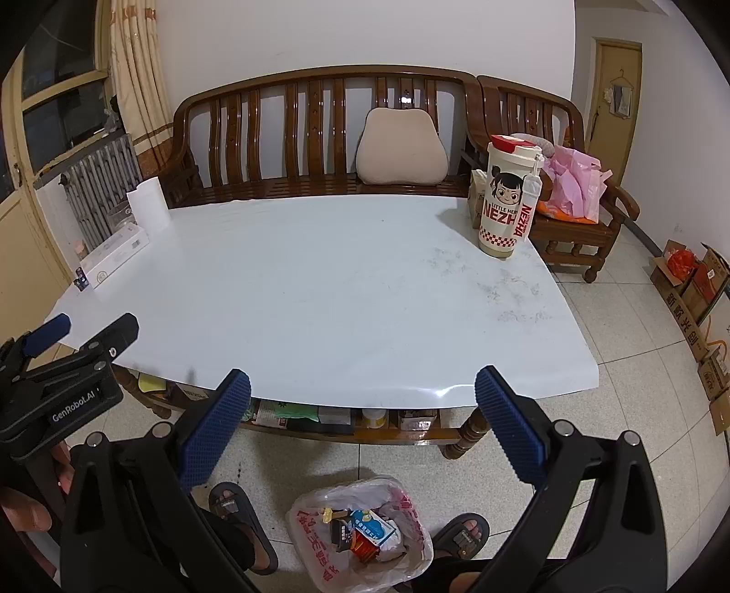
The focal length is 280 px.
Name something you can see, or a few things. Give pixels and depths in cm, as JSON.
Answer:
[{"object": "tall NEZHA cup", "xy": [507, 200], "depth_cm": 35.5}, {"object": "thin plastic trash bag", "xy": [365, 534], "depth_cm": 45.4}]

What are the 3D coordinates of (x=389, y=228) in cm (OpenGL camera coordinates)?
(4.4, 11.7, -49.9)

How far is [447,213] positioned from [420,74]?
1.05 meters

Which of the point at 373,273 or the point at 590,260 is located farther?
the point at 590,260

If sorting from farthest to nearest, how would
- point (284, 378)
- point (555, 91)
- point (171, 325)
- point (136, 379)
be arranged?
point (555, 91) → point (136, 379) → point (171, 325) → point (284, 378)

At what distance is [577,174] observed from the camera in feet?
2.77

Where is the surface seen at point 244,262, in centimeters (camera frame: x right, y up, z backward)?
(-20.3, 5.2, -44.1)

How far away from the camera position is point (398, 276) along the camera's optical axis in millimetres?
404

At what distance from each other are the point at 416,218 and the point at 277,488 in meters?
0.75

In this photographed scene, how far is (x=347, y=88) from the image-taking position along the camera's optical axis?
3.787 feet

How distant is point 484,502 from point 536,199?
2.388ft

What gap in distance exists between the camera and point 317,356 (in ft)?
1.01

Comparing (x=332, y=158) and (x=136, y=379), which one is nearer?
(x=136, y=379)

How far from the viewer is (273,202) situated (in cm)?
60.5

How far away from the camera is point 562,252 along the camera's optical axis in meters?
1.11

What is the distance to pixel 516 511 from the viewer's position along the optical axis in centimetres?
50.3

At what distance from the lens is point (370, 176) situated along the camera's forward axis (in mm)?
1172

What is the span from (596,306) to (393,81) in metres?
1.51
